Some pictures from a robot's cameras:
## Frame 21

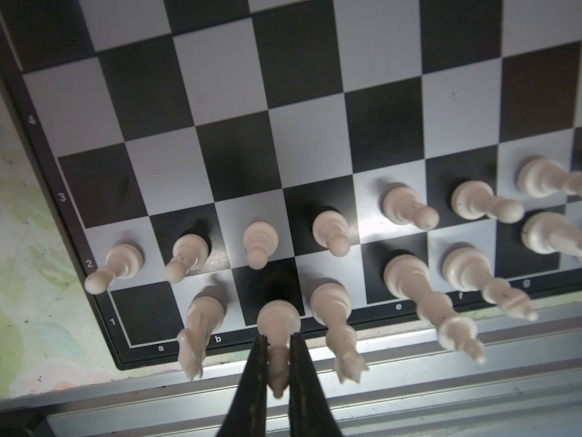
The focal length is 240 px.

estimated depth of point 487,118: 106 mm
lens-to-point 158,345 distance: 131 mm
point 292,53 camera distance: 96 mm
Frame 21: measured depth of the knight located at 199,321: 110 mm
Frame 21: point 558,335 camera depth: 163 mm
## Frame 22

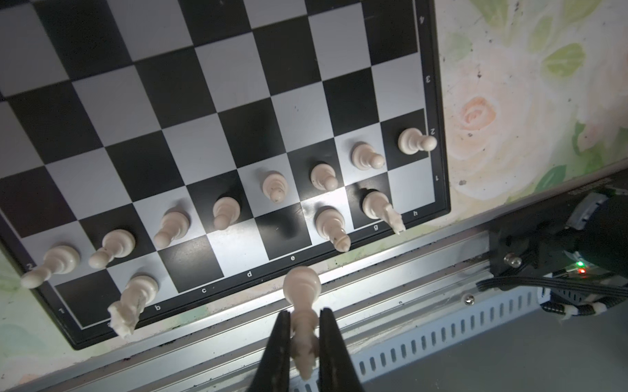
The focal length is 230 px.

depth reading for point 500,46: 173 mm
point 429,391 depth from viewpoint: 258 mm
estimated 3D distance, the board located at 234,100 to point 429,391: 325 mm
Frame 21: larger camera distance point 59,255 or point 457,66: point 59,255
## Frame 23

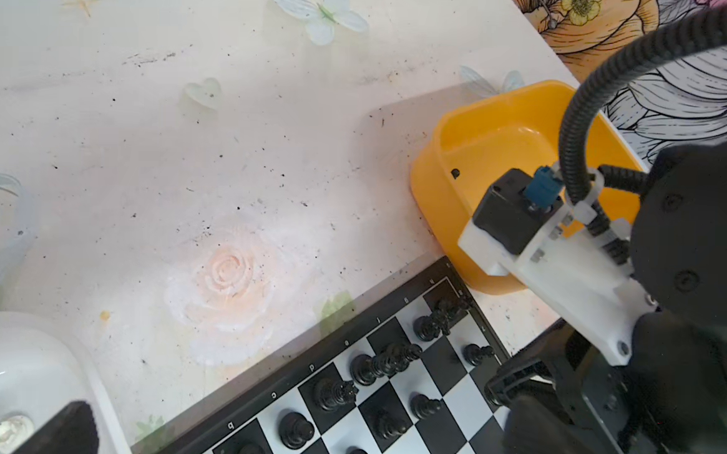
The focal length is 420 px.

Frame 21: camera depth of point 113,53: 93 mm
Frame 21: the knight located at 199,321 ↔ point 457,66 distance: 148 mm
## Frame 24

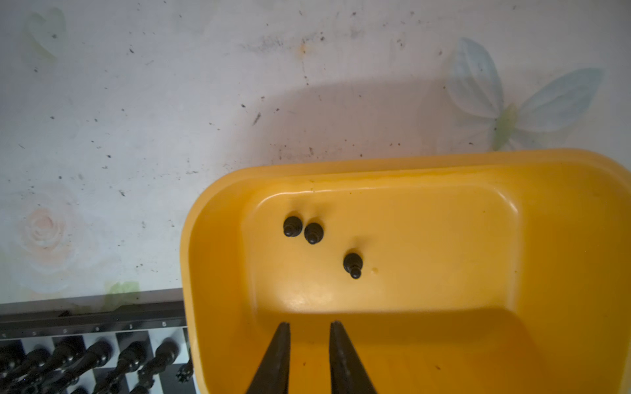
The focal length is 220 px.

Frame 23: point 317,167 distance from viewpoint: 386 mm
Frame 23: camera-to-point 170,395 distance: 270 mm
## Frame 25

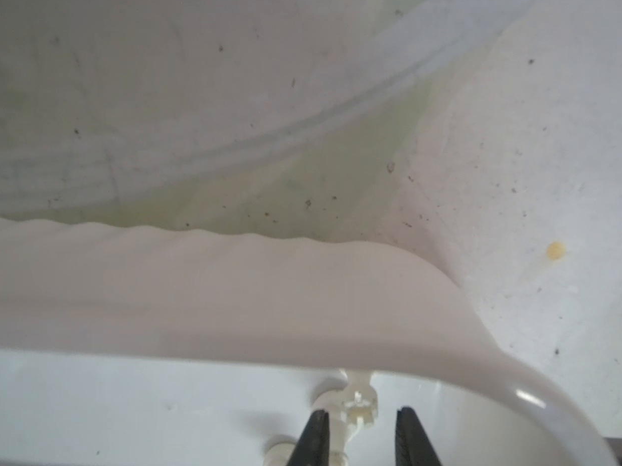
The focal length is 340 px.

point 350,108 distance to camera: 97 mm
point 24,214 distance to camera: 125 mm
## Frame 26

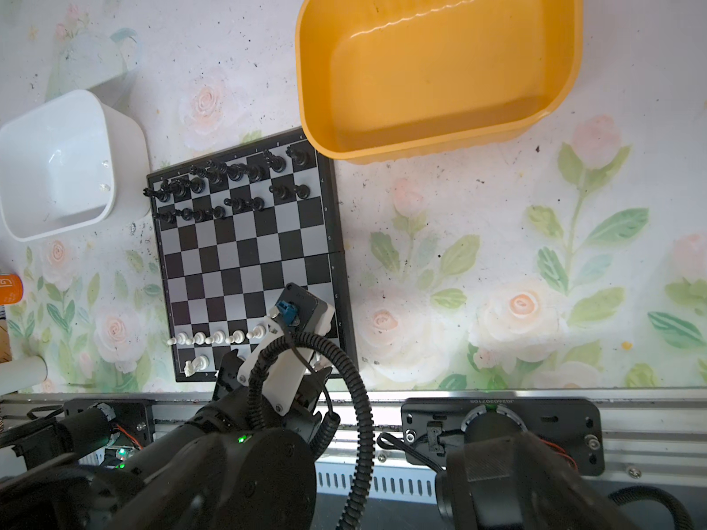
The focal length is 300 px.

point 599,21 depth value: 276 mm
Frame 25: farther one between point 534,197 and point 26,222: point 26,222
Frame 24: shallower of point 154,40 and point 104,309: point 154,40
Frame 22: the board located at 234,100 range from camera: 130 mm
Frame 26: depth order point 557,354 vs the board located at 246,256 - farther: the board located at 246,256
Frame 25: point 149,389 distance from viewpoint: 140 mm
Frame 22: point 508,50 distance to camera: 175 mm
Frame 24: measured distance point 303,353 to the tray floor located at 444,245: 146 mm
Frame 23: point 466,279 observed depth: 400 mm
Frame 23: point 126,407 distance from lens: 256 mm
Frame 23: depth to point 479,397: 354 mm
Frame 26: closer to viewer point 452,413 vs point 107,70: point 452,413
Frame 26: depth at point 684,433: 255 mm
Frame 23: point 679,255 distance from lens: 143 mm
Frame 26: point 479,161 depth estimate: 313 mm
